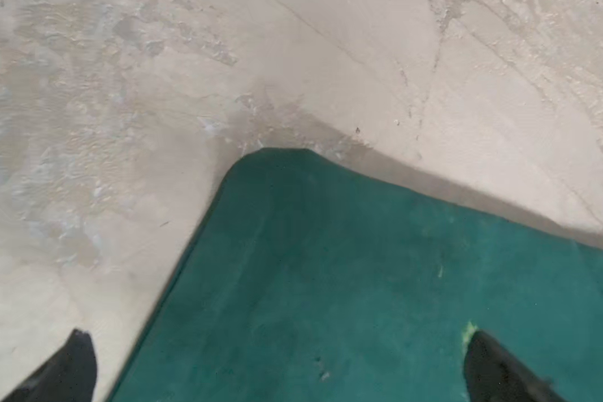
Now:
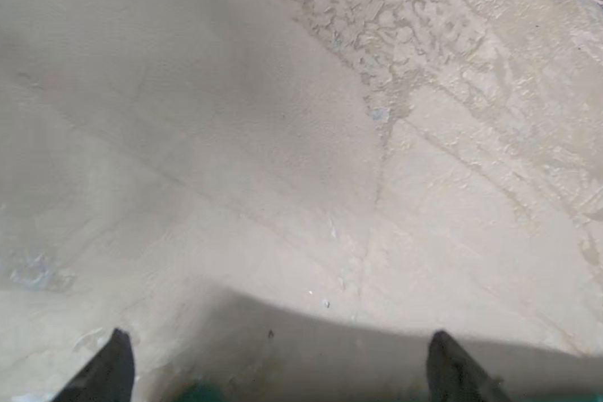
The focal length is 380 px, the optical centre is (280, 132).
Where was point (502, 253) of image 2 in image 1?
[531, 127]
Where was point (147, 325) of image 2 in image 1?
[279, 100]
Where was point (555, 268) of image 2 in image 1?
[575, 151]
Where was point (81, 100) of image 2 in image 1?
out of view
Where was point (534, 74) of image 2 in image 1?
[559, 13]
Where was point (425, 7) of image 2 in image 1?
out of view
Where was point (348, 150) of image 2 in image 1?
[416, 29]
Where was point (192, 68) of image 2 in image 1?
out of view
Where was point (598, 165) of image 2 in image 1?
out of view
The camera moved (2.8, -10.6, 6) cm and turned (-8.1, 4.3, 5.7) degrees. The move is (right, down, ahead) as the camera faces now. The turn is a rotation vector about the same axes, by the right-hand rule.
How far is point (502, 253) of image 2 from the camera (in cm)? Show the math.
Match in image 1: (531, 127)
Lens distortion: small, but non-square pixels can throw off triangulation
Estimated depth ≈ 18.3 cm
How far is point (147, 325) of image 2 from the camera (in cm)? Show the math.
Match in image 1: (279, 100)
Lens distortion: small, but non-square pixels can throw off triangulation
Estimated depth ≈ 13.3 cm
